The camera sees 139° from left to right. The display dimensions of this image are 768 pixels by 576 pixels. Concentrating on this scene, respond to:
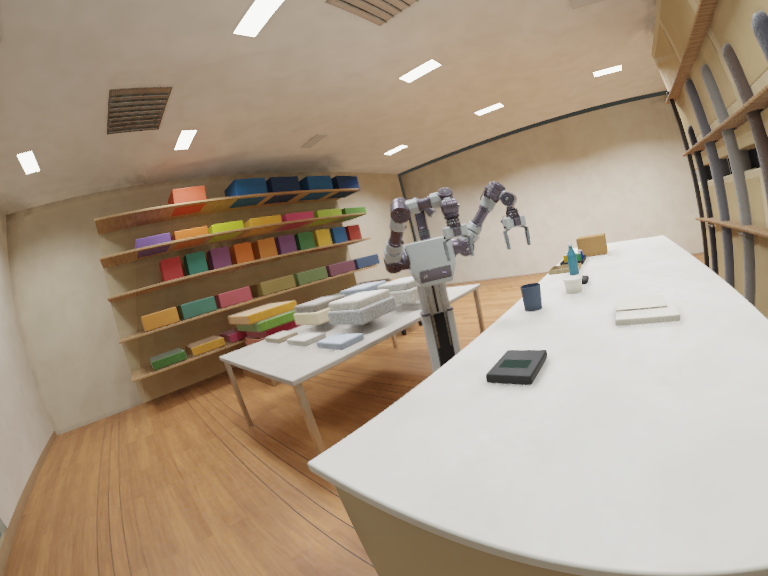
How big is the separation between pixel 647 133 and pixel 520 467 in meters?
7.915

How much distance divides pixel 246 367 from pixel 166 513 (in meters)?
1.332

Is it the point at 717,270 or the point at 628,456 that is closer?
the point at 628,456

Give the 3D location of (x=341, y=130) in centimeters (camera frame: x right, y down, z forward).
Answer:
(-73.2, -271.2, 494.4)

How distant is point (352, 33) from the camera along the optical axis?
2414mm

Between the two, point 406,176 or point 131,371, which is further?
point 406,176

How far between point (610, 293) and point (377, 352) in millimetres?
3480

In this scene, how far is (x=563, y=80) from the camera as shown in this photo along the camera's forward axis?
12.797 feet

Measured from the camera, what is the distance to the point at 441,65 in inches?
131.63

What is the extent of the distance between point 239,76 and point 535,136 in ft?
22.028

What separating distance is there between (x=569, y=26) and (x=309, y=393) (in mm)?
5419

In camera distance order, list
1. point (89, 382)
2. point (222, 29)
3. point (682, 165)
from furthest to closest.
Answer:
1. point (682, 165)
2. point (89, 382)
3. point (222, 29)

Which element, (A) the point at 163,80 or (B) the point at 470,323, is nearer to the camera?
(A) the point at 163,80

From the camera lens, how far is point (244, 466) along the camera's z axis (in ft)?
6.800

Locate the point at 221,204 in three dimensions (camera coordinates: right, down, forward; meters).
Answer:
(-2.689, -1.382, 4.629)

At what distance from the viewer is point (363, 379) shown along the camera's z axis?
138.77 inches

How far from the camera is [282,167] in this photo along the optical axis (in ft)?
19.698

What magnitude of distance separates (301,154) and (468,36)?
3.862 m

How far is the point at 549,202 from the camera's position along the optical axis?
22.201ft

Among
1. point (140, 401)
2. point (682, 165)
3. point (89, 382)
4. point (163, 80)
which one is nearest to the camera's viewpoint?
point (163, 80)

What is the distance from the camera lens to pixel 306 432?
2.524m

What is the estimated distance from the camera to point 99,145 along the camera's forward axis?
2.493m

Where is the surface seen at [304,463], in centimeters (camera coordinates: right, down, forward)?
(-59.0, 130.3, 204.6)
